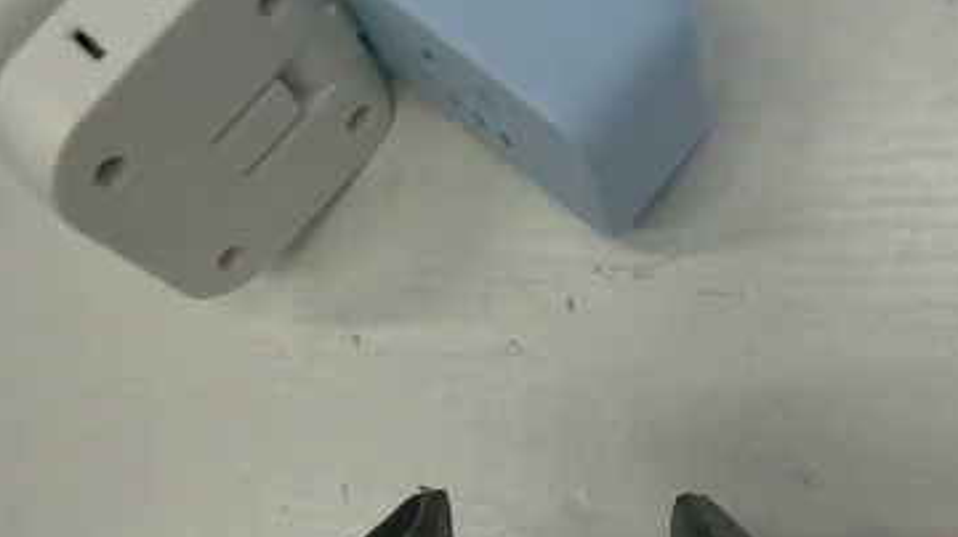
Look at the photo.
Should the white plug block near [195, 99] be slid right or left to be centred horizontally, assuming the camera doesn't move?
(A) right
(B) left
(A)

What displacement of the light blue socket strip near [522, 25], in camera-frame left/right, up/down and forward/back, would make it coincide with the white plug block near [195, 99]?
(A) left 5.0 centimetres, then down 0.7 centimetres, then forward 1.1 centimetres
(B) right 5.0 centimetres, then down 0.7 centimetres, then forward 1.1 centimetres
(A)

